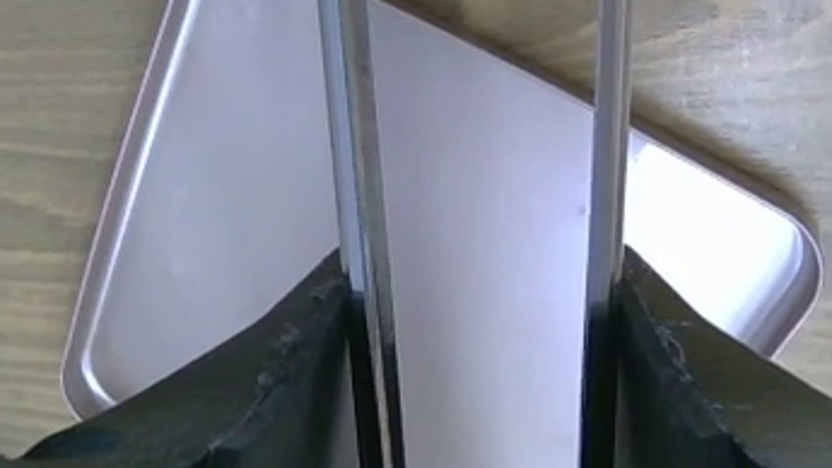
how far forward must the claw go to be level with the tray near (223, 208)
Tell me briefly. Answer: 3.4 in forward.
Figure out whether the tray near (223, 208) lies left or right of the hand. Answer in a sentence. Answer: I'd say left.
